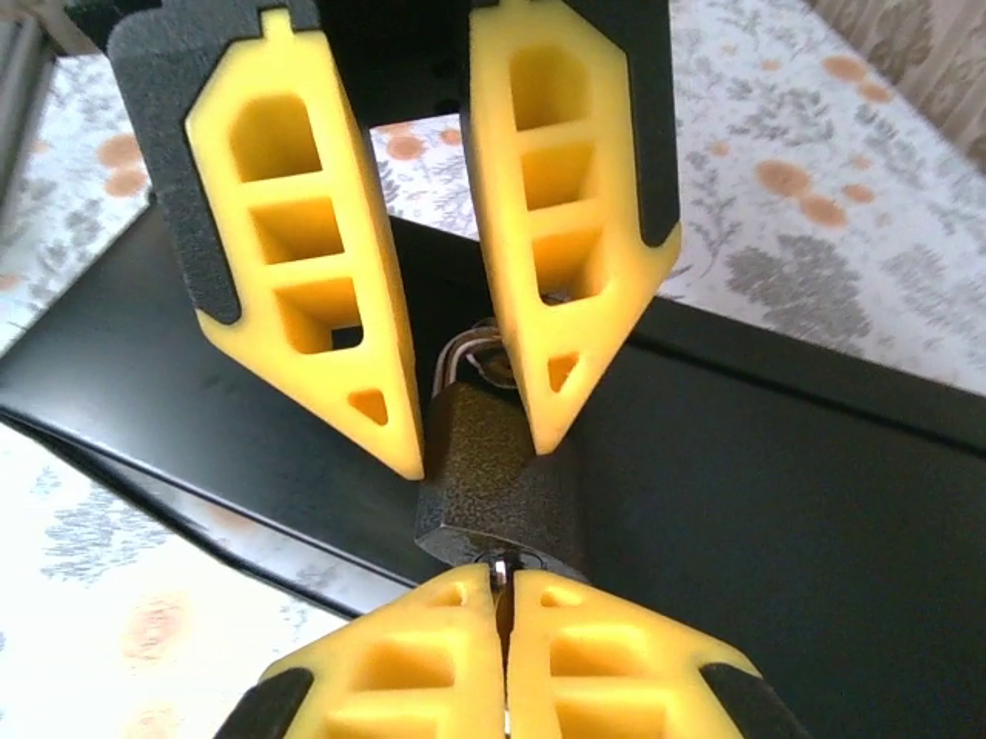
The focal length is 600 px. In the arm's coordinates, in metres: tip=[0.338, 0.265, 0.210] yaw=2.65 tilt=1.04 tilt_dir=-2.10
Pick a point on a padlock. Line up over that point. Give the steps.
Padlock: at (495, 499)
Spot straight below the gripper: (473, 713)
Error right in the picture ≈ -0.002 m
Error up in the picture ≈ 0.012 m
Picture right, in the arm's axes = (cos(yaw), sin(yaw)) = (cos(2.65), sin(2.65)) = (-0.882, 0.472)
Picture up, in the arm's axes = (-sin(yaw), cos(yaw)) = (-0.472, -0.882)
Move = error right × picture right + error up × picture up = -0.002 × (-0.882, 0.472) + 0.012 × (-0.472, -0.882) = (-0.004, -0.012) m
Goal = tip + move = (0.338, 0.265) + (-0.004, -0.012) = (0.334, 0.253) m
Distance to move = √((-0.004)² + (-0.012)²) = 0.013 m
Already lined up (within 0.02 m)? 0.013 < 0.02, so yes
